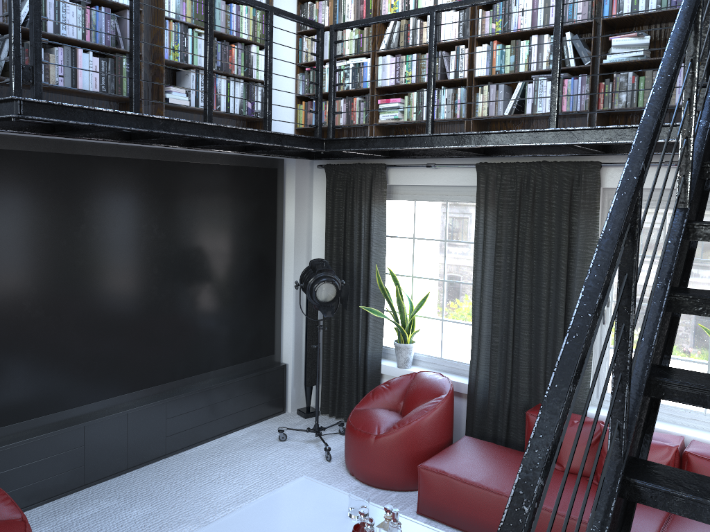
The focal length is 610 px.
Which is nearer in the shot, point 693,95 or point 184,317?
point 693,95

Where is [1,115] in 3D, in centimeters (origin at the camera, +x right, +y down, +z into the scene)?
(-170, -61, 295)

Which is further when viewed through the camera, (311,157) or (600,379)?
(311,157)

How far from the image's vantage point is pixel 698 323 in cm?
392

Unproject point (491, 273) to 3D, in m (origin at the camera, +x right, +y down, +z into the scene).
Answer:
(1.06, 0.25, 4.74)

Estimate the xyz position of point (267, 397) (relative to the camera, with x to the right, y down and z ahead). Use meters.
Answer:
(-0.81, 1.45, 5.70)

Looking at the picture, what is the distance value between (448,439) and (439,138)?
220 cm

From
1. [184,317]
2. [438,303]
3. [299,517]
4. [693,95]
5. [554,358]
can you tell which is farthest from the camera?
[438,303]

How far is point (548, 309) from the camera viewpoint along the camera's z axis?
14.7ft

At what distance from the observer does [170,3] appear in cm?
423

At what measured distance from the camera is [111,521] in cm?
389

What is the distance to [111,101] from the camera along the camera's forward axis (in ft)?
13.7

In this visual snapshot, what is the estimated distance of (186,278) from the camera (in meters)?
4.98

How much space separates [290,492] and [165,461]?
4.67 ft

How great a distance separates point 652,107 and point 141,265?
4025 mm

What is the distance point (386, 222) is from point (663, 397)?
13.9 ft

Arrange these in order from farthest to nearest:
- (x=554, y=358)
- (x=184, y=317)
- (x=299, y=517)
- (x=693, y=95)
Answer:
(x=184, y=317)
(x=554, y=358)
(x=299, y=517)
(x=693, y=95)

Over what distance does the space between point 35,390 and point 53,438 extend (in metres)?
0.35

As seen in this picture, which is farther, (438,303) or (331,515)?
(438,303)

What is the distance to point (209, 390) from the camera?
16.9 feet

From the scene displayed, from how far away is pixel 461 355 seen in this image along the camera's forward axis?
5201 mm

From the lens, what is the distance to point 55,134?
12.6 ft

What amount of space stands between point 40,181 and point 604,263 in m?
3.85
